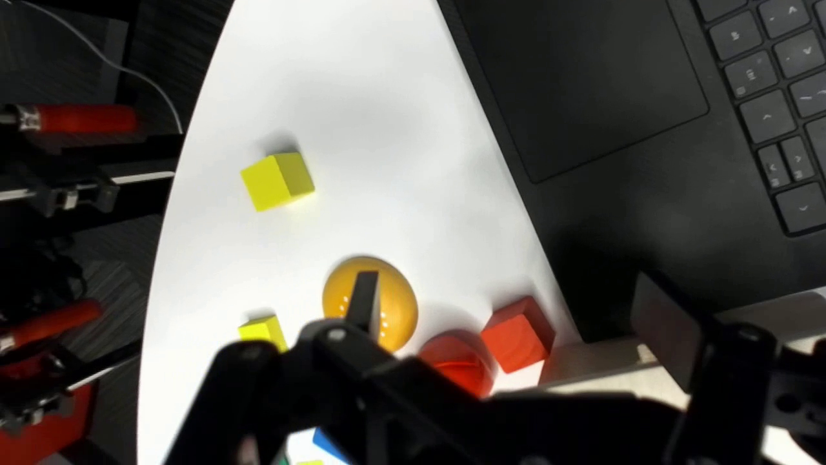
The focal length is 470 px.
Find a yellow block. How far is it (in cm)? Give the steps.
Position in the image: (276, 178)
Opposite edges: (248, 191), (306, 167)
Apparent size = sqrt((306 - 248)^2 + (191 - 167)^2) = 63 px
Physical size: about 3.9 cm
Distance = focal length * physical size / apparent size = 470 * 3.9 / 63 = 29.1 cm
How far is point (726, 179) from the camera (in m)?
0.217
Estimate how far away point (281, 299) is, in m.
0.349
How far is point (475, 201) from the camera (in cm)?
27.5
